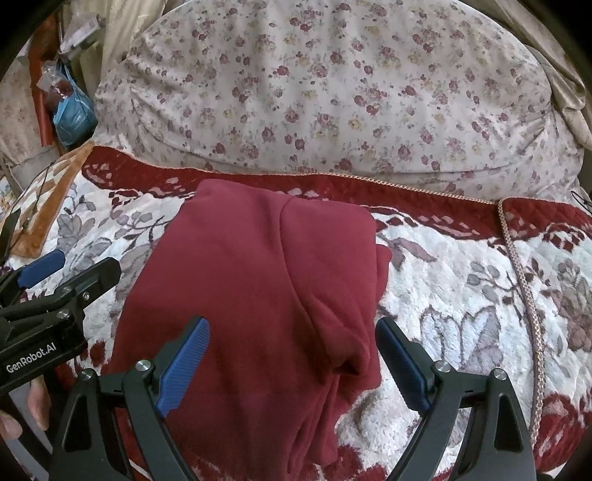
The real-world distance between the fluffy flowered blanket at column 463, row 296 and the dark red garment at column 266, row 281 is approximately 0.219 m.
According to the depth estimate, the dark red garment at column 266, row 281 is 0.151 m from the camera.
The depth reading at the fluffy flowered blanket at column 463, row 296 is 0.202 m.
